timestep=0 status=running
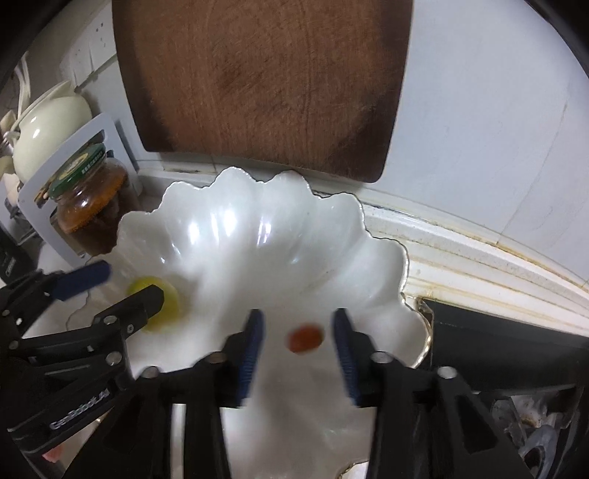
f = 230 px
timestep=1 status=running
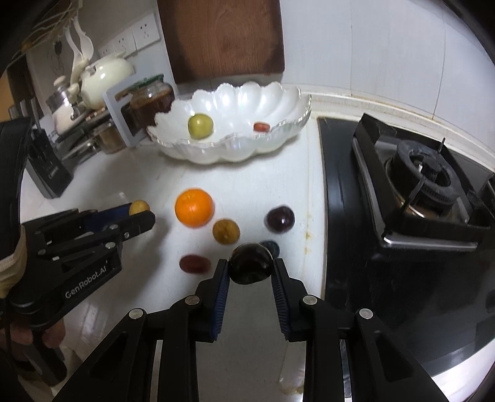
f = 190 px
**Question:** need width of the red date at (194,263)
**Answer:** Approximately 0.8 inches.

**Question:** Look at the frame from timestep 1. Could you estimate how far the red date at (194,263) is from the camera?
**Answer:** I'd say 6.8 inches.

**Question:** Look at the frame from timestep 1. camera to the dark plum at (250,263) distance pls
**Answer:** Close to 4.4 inches.

